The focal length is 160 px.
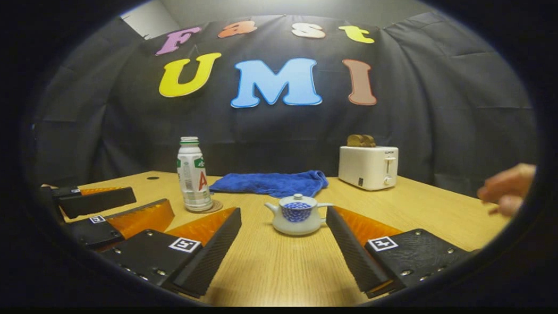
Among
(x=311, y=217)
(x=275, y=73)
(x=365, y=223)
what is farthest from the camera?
(x=275, y=73)

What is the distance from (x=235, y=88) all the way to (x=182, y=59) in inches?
15.33

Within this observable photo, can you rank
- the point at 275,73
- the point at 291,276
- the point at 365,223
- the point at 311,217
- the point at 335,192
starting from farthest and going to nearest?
the point at 275,73, the point at 335,192, the point at 311,217, the point at 291,276, the point at 365,223

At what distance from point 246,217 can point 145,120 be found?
2.361 ft

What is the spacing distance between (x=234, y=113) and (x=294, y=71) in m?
0.305

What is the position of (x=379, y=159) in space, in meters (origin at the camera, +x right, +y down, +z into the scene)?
(0.292, 0.007, 0.396)

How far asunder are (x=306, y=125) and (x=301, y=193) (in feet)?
0.954

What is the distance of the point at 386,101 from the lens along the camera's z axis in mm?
568

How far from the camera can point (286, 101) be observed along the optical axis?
57.0cm

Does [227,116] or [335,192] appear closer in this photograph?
[335,192]

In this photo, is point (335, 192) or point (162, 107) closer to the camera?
point (335, 192)

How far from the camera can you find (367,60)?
538 mm

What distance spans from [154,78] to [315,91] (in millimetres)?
785

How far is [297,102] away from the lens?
0.572 m

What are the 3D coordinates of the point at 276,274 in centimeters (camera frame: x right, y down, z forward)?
(-0.1, 15.6, 13.6)

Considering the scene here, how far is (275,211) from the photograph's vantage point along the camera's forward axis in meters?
0.251

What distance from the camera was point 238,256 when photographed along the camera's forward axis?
0.167 m

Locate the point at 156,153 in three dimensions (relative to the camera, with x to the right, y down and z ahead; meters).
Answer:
(-0.597, -0.021, 0.609)

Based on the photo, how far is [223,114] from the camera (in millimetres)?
574

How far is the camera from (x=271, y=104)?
571 mm

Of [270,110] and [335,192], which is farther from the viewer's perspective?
[270,110]

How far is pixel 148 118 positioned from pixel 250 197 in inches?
26.10

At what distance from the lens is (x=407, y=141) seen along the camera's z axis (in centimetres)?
57.6
